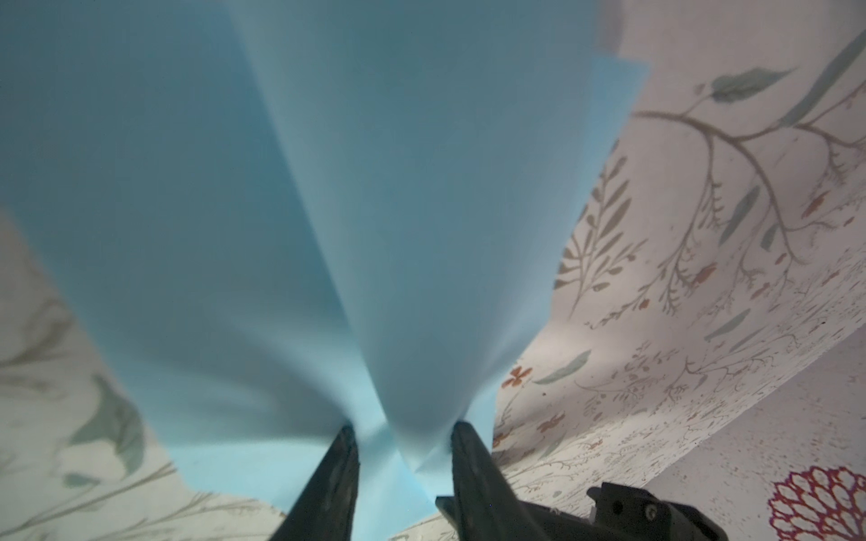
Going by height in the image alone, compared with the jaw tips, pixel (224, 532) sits lower.
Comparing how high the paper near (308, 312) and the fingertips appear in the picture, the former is higher.
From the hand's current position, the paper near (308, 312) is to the left.
